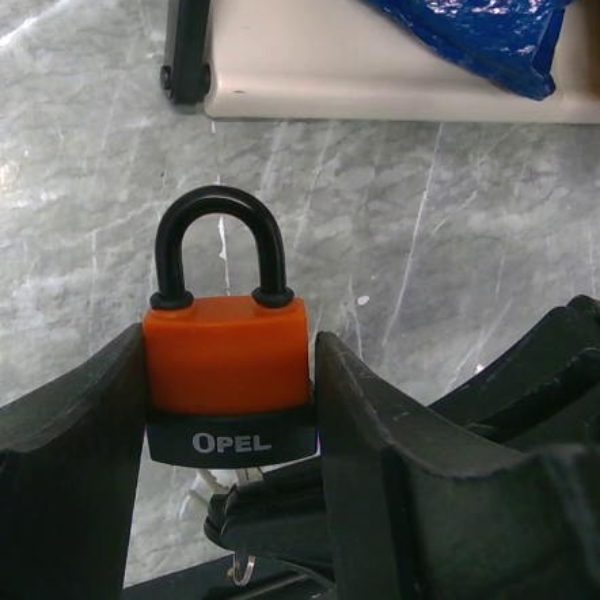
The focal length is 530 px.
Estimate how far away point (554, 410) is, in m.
0.139
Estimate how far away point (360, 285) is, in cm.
32.0
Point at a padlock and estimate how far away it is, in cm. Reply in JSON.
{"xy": [226, 356], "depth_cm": 13.0}
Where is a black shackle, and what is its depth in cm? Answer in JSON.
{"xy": [208, 200], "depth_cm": 12.7}
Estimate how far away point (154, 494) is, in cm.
28.2
